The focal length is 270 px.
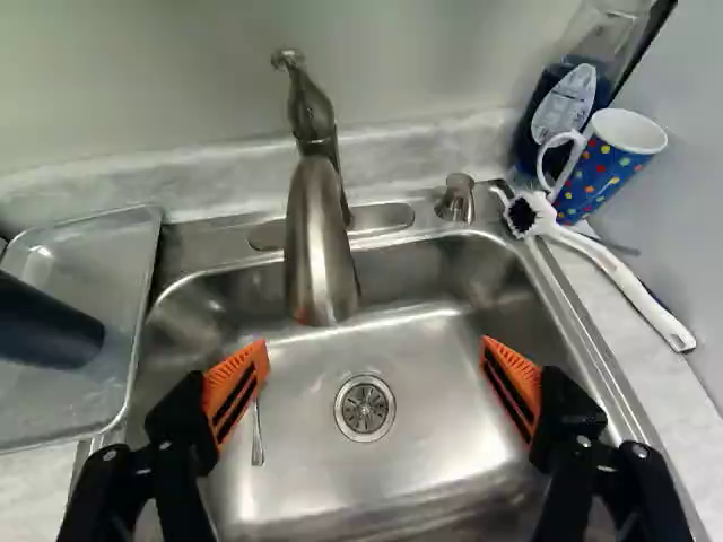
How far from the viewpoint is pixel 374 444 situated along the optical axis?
0.48 m

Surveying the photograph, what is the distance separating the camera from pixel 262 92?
13.58 inches

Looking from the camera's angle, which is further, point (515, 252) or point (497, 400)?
point (497, 400)

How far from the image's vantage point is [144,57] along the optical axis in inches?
11.40

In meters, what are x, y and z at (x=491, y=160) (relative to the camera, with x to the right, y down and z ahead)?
(0.210, -0.213, 0.472)

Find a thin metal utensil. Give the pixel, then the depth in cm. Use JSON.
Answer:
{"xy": [258, 438], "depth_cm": 47.9}

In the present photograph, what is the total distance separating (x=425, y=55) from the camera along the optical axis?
0.35 m

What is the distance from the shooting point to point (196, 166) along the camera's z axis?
387 mm

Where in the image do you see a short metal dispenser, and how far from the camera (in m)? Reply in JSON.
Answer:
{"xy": [459, 201], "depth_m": 0.417}

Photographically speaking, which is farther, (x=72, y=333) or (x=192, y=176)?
(x=192, y=176)

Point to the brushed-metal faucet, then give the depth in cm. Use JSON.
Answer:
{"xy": [321, 243], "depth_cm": 16.8}

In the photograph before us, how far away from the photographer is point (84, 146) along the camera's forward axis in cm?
35.2

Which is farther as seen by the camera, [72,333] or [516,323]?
[516,323]

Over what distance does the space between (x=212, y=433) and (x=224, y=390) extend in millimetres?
18

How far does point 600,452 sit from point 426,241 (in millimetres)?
356

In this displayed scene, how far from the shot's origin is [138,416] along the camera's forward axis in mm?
315

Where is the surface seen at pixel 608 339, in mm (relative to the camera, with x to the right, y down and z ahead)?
(303, 73, 342)

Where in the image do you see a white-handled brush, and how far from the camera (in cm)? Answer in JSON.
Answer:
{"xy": [617, 271], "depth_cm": 37.2}

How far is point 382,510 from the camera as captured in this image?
0.43 meters

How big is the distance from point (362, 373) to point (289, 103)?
45.1cm

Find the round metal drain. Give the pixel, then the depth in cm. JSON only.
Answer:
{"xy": [365, 408], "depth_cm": 50.8}

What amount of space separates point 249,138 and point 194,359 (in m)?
0.35
